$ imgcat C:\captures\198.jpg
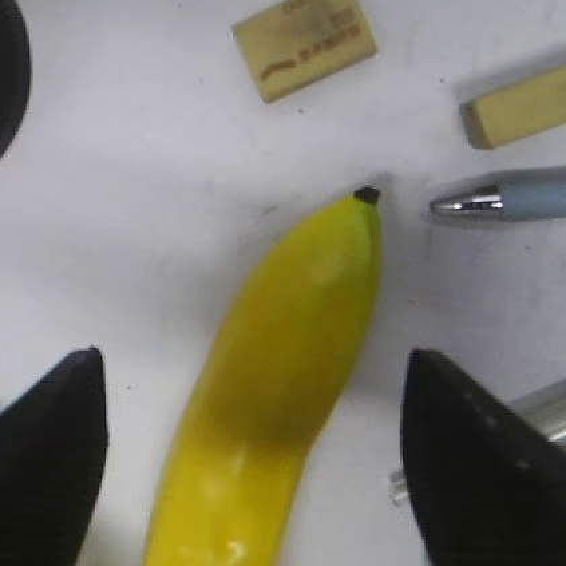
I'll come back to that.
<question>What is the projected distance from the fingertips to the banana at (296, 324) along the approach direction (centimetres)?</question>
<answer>around 4.2 cm</answer>
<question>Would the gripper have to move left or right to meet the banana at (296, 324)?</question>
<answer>right</answer>
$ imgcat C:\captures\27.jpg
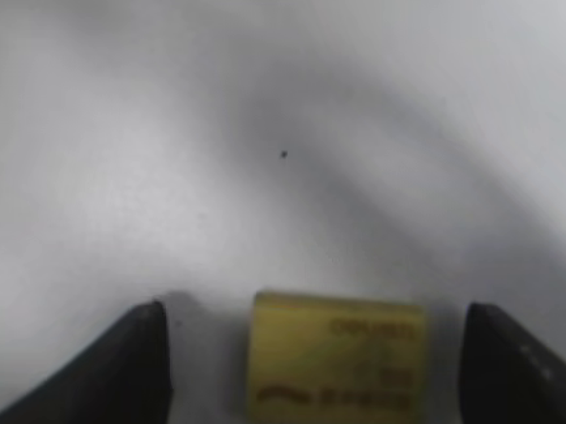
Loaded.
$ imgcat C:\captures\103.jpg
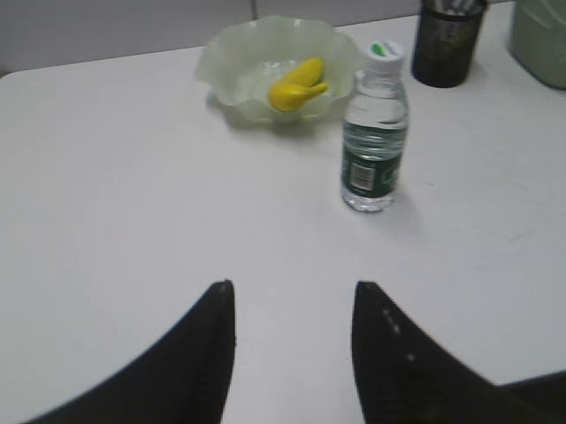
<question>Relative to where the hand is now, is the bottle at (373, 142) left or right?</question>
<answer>right</answer>
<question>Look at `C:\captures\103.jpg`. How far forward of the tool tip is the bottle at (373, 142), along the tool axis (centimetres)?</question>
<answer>around 27.8 cm</answer>
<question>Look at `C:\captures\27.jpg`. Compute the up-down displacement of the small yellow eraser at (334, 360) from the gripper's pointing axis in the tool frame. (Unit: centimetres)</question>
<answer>up by 0.3 cm</answer>
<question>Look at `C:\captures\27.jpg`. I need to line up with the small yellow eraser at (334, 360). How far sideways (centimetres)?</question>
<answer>right by 0.4 cm</answer>
